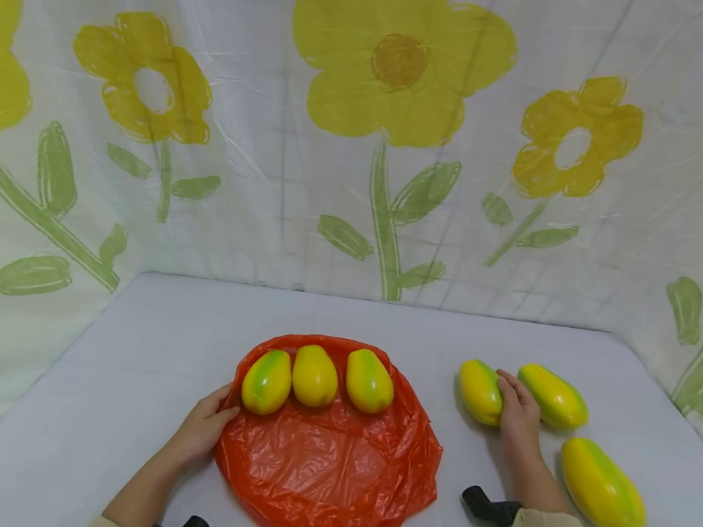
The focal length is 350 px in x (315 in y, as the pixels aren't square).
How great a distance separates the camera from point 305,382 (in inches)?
19.12

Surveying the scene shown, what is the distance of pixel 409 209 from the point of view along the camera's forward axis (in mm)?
587

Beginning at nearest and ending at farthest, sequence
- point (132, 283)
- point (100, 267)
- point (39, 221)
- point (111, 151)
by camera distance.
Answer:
point (39, 221), point (111, 151), point (100, 267), point (132, 283)

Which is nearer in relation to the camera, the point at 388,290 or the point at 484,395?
the point at 484,395

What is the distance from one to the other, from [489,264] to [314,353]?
35.4 cm

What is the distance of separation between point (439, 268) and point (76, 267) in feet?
1.99

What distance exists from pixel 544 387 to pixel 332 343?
32.0cm

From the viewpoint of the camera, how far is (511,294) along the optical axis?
0.69 metres

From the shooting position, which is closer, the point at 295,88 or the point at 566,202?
the point at 295,88

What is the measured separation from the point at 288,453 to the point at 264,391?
3.65 inches

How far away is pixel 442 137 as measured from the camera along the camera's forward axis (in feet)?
1.66

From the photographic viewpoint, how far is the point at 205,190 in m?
0.57

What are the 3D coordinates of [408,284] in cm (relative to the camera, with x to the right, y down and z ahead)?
(11.1, 4.7, 69.3)

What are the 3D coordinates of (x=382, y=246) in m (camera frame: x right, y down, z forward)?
(0.056, -0.034, 0.637)

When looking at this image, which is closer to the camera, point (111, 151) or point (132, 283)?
point (111, 151)

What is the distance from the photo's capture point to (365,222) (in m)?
0.60

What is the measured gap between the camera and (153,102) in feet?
1.54

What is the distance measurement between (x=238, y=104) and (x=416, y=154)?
0.893 ft

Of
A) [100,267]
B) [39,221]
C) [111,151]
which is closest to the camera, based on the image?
[39,221]

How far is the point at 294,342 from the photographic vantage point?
1.769 feet

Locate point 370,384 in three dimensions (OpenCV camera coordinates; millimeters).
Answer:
(26, 188, 486)

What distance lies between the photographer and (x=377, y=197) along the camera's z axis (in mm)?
570

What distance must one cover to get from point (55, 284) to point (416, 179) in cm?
55.5
